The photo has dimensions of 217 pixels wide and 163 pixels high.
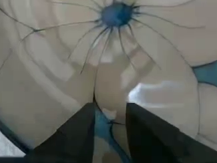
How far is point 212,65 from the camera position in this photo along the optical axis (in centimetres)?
11.5

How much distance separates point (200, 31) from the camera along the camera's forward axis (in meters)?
0.115

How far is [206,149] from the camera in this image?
0.213 feet

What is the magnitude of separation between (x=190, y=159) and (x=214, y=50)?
74 millimetres

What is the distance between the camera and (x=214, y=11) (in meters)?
0.115

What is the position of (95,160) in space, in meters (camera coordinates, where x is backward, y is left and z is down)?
(-0.110, 0.007, 0.040)

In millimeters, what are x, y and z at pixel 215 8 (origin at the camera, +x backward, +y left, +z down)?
(-115, -55, -38)

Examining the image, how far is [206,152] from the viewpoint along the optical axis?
0.063 meters

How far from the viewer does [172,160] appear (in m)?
0.062

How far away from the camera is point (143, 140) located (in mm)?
83

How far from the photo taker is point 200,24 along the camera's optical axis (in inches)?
4.51
